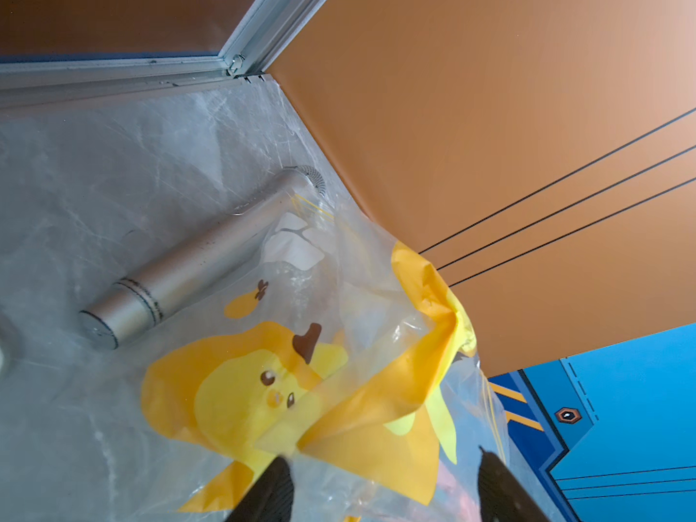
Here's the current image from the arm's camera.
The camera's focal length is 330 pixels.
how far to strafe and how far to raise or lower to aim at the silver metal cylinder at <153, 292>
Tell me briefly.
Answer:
Jog 133mm left and 1mm up.
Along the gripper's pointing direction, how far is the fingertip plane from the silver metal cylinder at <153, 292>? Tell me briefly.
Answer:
102mm more.
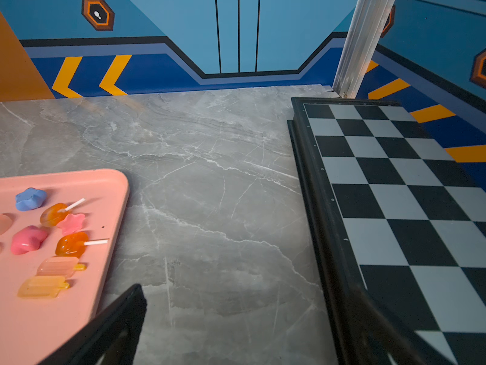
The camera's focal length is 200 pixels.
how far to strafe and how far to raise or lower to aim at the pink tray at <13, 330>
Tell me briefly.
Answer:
Jog 161mm left and 63mm down.
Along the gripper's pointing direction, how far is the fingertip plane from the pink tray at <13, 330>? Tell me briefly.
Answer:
19mm more.
